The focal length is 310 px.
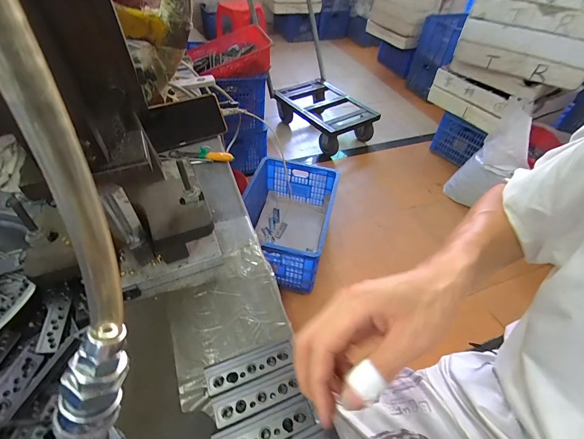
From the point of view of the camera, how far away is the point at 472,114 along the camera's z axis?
1.683 metres

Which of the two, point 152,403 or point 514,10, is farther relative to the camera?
point 514,10

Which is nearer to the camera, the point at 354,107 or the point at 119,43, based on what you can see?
the point at 119,43

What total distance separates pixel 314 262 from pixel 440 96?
1.448 m

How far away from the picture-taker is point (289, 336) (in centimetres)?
33.5

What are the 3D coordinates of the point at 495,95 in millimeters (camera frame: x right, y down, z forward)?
(1064, -650, 1601)

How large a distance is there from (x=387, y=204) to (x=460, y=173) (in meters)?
0.428

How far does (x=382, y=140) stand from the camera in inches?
86.80

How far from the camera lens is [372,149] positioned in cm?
221.6

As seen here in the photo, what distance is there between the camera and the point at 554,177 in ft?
0.863

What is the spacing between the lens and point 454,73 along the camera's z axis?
1753 mm

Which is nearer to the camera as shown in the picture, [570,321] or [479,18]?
[570,321]

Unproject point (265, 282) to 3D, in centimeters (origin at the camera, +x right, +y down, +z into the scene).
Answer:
(-3.3, 7.9, 38.2)

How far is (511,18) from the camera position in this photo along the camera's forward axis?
132.7cm

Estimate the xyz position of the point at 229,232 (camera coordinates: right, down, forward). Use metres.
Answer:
(-0.090, 0.019, 0.439)

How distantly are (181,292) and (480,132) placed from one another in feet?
6.625

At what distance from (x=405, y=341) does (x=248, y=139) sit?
1.565 metres

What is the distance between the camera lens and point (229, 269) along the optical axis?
1.295ft

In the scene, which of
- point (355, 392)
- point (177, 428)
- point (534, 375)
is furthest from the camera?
point (534, 375)

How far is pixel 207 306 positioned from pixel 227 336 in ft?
0.152

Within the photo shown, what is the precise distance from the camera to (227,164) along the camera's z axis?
0.542 metres

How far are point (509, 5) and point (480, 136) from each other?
0.693 meters

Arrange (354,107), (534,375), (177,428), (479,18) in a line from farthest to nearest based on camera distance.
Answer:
(354,107), (479,18), (534,375), (177,428)
